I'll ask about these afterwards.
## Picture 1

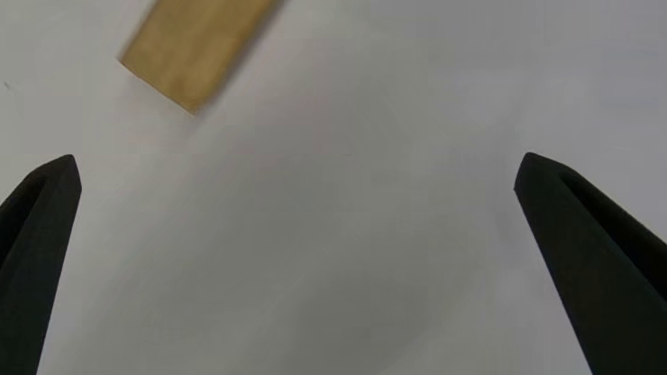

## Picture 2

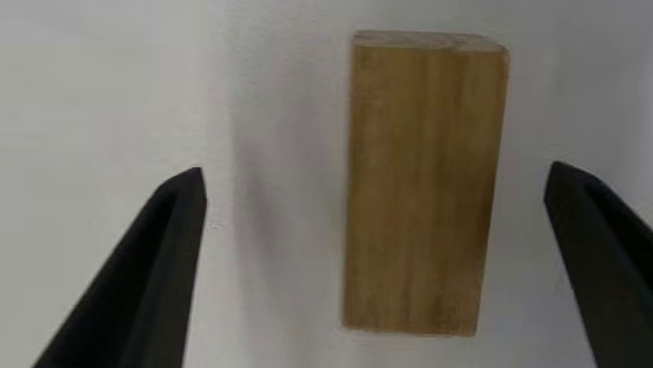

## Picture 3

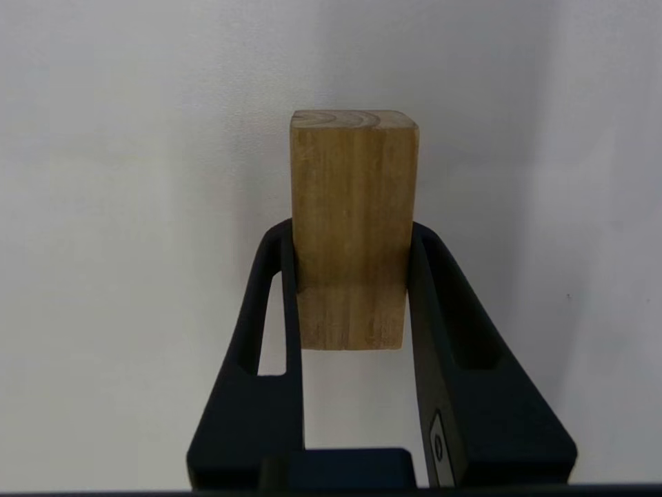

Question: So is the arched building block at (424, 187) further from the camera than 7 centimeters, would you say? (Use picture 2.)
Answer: yep

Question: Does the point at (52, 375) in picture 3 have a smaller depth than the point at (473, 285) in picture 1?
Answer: yep

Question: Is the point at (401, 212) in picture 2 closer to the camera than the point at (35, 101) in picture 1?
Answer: yep

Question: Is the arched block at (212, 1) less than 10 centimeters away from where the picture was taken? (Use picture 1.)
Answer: nope

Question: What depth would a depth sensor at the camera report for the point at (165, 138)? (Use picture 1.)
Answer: 21.2 centimeters

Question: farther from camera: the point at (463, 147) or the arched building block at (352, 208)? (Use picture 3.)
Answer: the point at (463, 147)

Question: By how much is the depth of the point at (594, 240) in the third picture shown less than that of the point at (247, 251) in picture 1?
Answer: 9.0 centimeters

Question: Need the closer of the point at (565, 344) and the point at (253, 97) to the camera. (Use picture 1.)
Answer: the point at (253, 97)

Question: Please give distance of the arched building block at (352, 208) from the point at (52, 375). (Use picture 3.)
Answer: 12.9 centimeters

